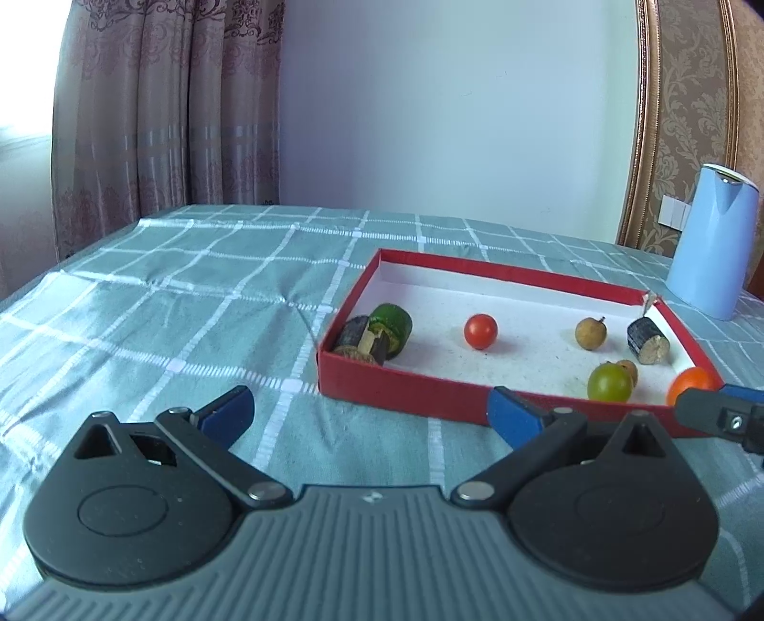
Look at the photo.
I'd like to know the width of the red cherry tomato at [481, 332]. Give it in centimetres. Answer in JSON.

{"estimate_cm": 2.8}

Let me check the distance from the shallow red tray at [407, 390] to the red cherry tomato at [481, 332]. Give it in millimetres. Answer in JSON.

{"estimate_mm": 91}

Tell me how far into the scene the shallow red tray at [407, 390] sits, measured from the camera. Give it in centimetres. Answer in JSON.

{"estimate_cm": 19.2}

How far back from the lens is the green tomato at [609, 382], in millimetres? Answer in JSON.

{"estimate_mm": 192}

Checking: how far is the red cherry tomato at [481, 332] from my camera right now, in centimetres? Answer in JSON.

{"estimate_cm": 25.3}

